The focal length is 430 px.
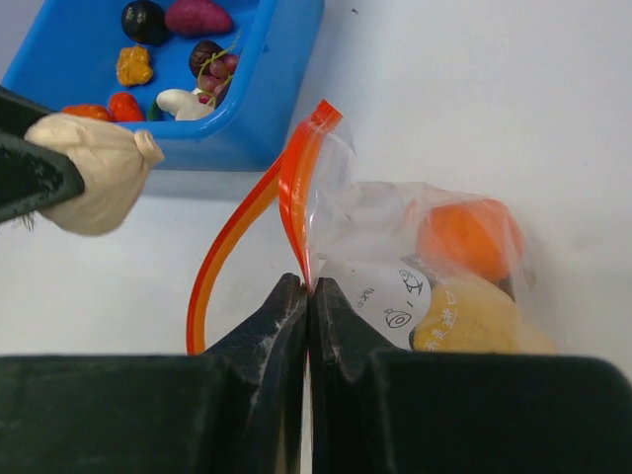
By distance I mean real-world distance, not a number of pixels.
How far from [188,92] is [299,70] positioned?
0.146m

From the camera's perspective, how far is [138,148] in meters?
0.169

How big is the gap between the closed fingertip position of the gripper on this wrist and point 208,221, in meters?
0.348

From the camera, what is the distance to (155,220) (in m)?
0.510

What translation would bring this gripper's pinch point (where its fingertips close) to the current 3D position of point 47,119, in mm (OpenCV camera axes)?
(-97, -61, 6)

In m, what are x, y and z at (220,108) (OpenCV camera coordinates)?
(-0.078, -0.106, 0.349)

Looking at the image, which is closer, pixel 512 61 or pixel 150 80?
pixel 512 61

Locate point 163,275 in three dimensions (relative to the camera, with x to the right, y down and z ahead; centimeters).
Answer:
(-17.0, 4.2, 47.4)

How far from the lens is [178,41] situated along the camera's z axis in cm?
62.4

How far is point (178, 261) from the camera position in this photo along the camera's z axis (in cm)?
47.2

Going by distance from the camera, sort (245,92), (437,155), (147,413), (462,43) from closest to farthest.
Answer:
(147,413) → (245,92) → (437,155) → (462,43)

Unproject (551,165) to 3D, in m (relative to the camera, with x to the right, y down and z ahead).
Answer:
(0.195, -0.059, 0.350)

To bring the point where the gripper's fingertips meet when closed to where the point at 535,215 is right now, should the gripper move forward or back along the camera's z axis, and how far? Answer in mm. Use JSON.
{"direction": "forward", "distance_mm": 191}

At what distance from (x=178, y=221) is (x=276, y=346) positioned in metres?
0.437

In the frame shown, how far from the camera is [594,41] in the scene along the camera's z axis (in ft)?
1.229

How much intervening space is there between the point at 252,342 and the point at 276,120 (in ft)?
1.235

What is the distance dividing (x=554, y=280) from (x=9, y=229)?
708mm

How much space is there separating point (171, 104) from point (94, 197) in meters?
0.387

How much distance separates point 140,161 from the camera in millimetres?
170

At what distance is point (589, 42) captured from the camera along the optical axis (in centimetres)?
37.6

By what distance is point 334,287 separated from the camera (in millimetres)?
131

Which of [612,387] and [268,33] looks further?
[268,33]

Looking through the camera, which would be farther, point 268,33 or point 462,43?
point 462,43

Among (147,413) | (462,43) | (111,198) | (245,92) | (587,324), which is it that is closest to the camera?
(147,413)

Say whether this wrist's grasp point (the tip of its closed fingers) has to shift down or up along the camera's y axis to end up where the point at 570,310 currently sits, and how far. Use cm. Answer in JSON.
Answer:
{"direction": "down", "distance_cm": 3.6}

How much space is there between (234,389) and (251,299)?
38.0 cm

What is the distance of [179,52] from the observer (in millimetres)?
615
